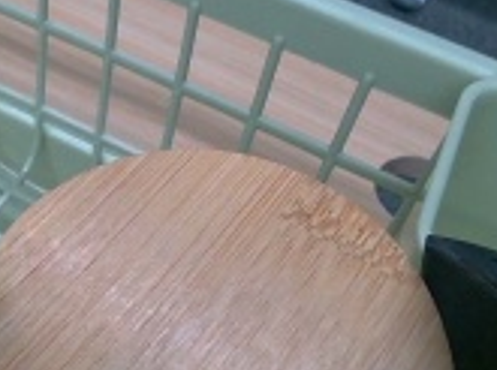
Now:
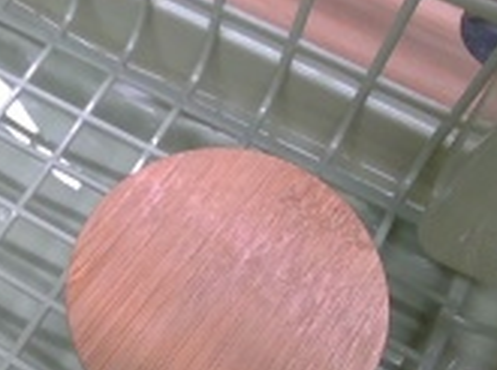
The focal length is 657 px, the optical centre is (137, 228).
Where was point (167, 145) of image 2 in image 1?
hidden
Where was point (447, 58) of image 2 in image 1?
[363, 211]
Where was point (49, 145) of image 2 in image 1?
hidden
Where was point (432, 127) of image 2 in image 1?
hidden
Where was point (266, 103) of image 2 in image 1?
hidden
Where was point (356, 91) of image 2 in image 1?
hidden
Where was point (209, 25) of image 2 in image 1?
hidden
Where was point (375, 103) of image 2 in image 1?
hidden
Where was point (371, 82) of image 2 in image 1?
hidden
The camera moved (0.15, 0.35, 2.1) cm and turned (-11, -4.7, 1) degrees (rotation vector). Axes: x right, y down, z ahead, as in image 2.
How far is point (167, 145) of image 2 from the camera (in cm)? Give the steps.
Match in image 1: hidden, so can't triangulate
Depth by eye ~ 26.3 cm
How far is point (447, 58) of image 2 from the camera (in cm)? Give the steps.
Match in image 1: (363, 211)
Lens distortion: small
With the camera's turn undone = (363, 211) rotated by (11, 4.7, -1) degrees = (430, 75)
Shift in x = 430 - 447 = -17 px
Pixels from centre = 430 - 137 = 293 px
Depth = (focal length * move right - pixels from centre * move ahead) / shift = (657 * 0.15 - 293 * 2.1) / (-17) = (98.55 - 615.3) / (-17) = -516.75 / (-17) = 30.4 cm
